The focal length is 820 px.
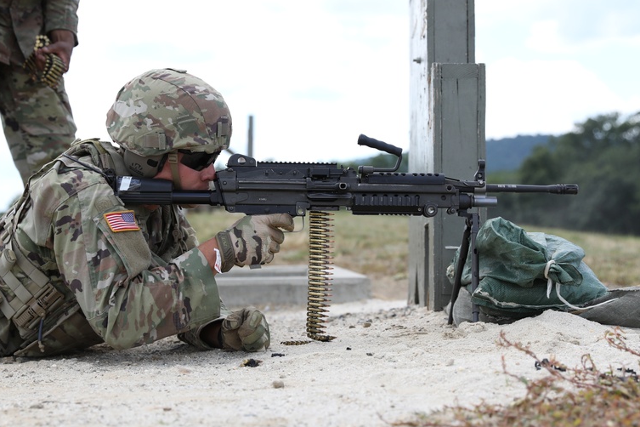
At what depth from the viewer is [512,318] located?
14.4 ft

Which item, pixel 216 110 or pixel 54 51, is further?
pixel 54 51

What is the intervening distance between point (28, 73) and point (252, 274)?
3.35m

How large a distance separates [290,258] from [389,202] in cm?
632

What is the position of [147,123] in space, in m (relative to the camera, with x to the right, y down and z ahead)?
(-0.79, -0.41, 3.75)

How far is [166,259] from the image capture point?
14.2ft

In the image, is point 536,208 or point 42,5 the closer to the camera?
point 42,5

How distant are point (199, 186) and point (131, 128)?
44 centimetres

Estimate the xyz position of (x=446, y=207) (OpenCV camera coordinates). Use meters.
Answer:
(0.65, -0.03, 4.26)

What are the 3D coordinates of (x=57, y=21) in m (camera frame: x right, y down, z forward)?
(-1.85, -1.35, 5.71)

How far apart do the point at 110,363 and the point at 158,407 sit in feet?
3.83

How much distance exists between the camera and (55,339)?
4.05 meters

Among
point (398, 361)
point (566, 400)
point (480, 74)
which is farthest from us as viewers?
point (480, 74)

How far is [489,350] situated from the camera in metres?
3.63

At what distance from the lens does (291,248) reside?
36.8ft

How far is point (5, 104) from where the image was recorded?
18.5ft

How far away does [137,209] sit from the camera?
4011 millimetres

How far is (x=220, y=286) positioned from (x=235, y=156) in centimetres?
359

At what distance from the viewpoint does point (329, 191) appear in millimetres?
4100

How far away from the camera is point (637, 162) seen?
49152mm

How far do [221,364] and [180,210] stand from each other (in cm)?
101

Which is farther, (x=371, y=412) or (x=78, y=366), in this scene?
(x=78, y=366)

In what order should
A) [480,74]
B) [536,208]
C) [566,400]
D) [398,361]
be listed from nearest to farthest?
[566,400], [398,361], [480,74], [536,208]
